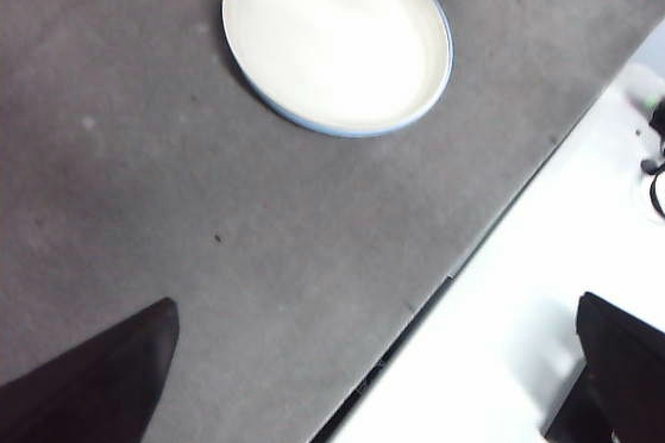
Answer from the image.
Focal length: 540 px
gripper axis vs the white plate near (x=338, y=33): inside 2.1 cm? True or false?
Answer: False.
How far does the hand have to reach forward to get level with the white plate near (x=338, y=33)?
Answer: 0.406 m.
